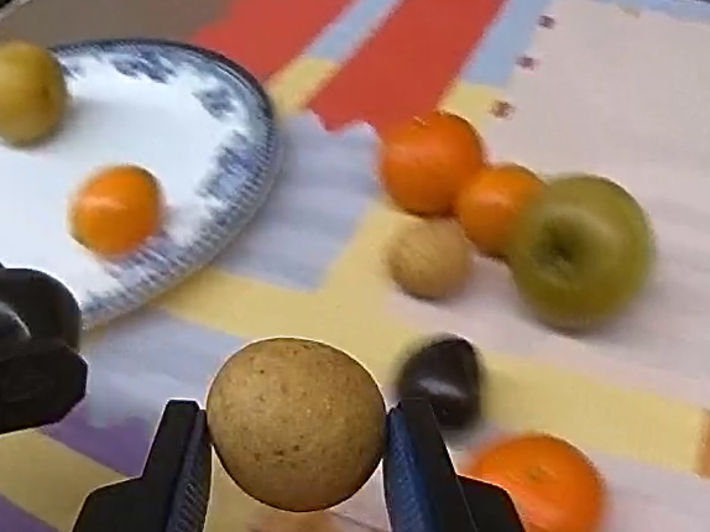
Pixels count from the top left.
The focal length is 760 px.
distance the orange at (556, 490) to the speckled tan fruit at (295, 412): 0.091 m.
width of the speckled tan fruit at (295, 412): 0.027 m.
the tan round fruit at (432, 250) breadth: 0.028 m.
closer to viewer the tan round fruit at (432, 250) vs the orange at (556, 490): The orange.
